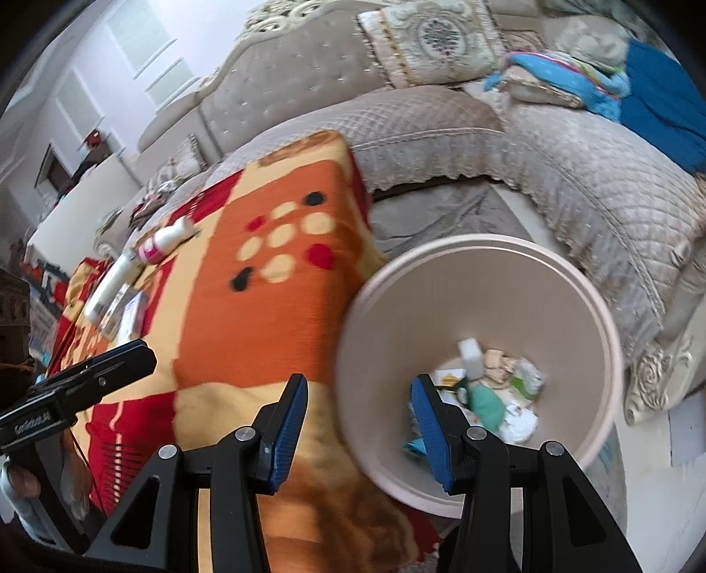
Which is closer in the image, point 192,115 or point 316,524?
point 316,524

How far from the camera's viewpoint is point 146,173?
1.47m

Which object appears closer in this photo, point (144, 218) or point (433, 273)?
point (433, 273)

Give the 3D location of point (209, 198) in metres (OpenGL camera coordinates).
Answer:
(-0.308, 0.244, -0.480)

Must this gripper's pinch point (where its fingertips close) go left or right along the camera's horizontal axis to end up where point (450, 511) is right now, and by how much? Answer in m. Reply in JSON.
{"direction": "right", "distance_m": 0.064}

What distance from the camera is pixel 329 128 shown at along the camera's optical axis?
0.87 m

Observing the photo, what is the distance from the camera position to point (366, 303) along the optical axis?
0.27 meters

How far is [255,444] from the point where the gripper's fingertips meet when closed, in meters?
0.07

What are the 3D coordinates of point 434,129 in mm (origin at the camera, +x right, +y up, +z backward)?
(282, 656, -783)

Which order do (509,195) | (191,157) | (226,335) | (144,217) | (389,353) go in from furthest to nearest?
(191,157) > (144,217) > (509,195) > (389,353) > (226,335)

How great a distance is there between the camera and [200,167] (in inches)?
54.15

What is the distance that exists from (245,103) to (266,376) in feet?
5.48

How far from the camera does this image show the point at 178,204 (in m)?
1.14

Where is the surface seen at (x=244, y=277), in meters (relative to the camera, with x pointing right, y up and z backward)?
(-0.106, 0.035, -0.244)

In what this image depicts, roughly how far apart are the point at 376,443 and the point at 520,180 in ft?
3.27

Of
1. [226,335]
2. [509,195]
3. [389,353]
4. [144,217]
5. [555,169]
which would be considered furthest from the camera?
[144,217]

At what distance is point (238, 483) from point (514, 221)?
101.3cm

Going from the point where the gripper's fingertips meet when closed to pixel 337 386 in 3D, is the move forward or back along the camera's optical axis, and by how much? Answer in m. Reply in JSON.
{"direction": "forward", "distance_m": 0.096}

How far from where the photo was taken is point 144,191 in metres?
1.50

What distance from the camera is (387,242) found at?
927 mm

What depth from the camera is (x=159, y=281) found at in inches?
13.57

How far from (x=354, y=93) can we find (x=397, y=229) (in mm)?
868

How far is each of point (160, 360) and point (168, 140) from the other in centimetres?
199.6

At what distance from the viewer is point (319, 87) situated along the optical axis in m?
1.06

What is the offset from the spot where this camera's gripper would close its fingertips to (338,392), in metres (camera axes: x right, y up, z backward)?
(-0.015, -0.031, -0.093)

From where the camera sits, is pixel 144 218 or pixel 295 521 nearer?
pixel 295 521

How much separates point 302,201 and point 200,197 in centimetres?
40.5
